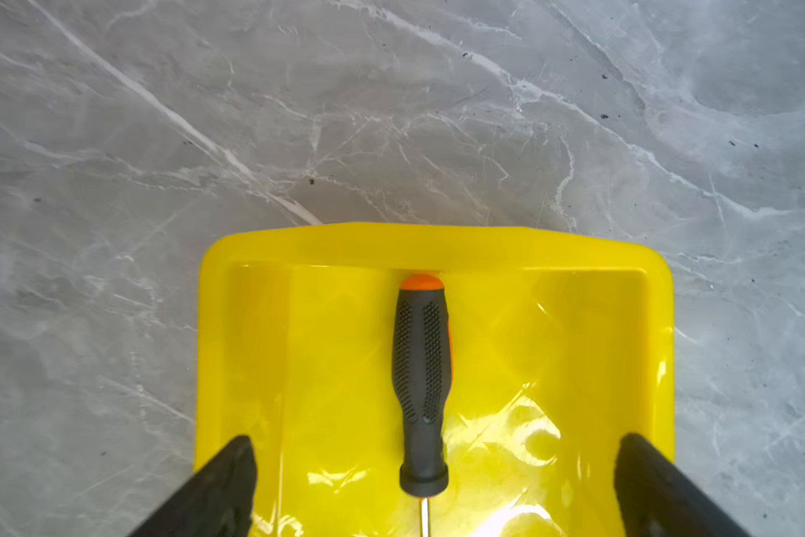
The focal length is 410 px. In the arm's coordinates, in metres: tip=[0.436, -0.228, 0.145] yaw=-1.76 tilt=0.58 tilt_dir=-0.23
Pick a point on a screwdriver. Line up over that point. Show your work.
Screwdriver: pixel (422, 358)
Going straight down, the gripper lands at: (431, 368)
Error right in the image ≈ -0.004 m
Error up in the image ≈ 0.004 m
Image right, in the arm's axes = (cos(yaw), sin(yaw)) = (cos(-1.76), sin(-1.76)) = (-0.188, -0.982)
Image up, in the arm's axes = (-sin(yaw), cos(yaw)) = (0.982, -0.188)
Move = error right * image right + error up * image up = -0.004 * (-0.188, -0.982) + 0.004 * (0.982, -0.188) = (0.005, 0.003) m
New position = tip + move = (0.436, -0.228) + (0.005, 0.003) = (0.441, -0.225) m
Distance to move = sqrt(0.005^2 + 0.003^2) = 0.006 m
Lined up before moving (within 0.02 m)? 0.006 < 0.02, so yes
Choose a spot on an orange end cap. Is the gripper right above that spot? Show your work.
Orange end cap: pixel (422, 283)
Going straight down, the gripper lands at: (431, 368)
Error right in the image ≈ -0.004 m
Error up in the image ≈ 0.038 m
Image right, in the arm's axes = (cos(yaw), sin(yaw)) = (cos(-1.76), sin(-1.76)) = (-0.188, -0.982)
Image up, in the arm's axes = (-sin(yaw), cos(yaw)) = (0.982, -0.188)
Move = error right * image right + error up * image up = -0.004 * (-0.188, -0.982) + 0.038 * (0.982, -0.188) = (0.038, -0.003) m
New position = tip + move = (0.436, -0.228) + (0.038, -0.003) = (0.474, -0.231) m
Distance to move = sqrt(0.038^2 + (-0.003)^2) = 0.038 m
Lined up (within 0.02 m)? 0.038 >= 0.02, so no
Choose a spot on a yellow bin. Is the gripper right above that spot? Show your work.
Yellow bin: pixel (559, 303)
Going straight down, the gripper lands at: (431, 368)
Error right in the image ≈ 0.070 m
Error up in the image ≈ 0.027 m
Image right, in the arm's axes = (cos(yaw), sin(yaw)) = (cos(-1.76), sin(-1.76)) = (-0.188, -0.982)
Image up, in the arm's axes = (-sin(yaw), cos(yaw)) = (0.982, -0.188)
Move = error right * image right + error up * image up = 0.070 * (-0.188, -0.982) + 0.027 * (0.982, -0.188) = (0.013, -0.074) m
New position = tip + move = (0.436, -0.228) + (0.013, -0.074) = (0.449, -0.302) m
Distance to move = sqrt(0.013^2 + (-0.074)^2) = 0.075 m
Lined up (within 0.02 m)? 0.075 >= 0.02, so no
